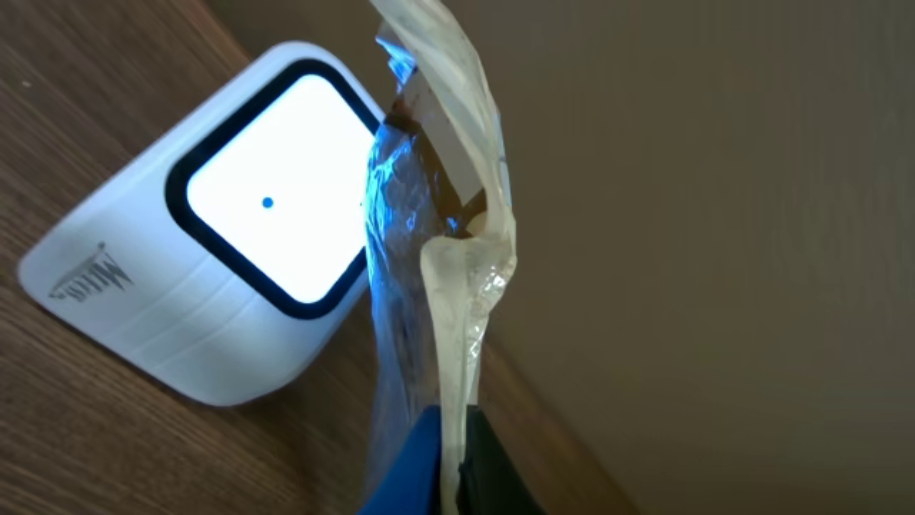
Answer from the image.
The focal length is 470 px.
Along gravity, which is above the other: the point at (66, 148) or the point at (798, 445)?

The point at (798, 445).

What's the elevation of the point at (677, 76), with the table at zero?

19.2 cm.

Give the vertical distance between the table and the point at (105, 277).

4.5 cm.

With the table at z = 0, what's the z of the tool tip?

15.1 cm.

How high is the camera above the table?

21.4 cm.

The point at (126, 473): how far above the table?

0.0 cm.

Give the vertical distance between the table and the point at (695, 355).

14.1 cm.

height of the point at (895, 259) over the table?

25.5 cm.

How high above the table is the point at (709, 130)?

19.7 cm.

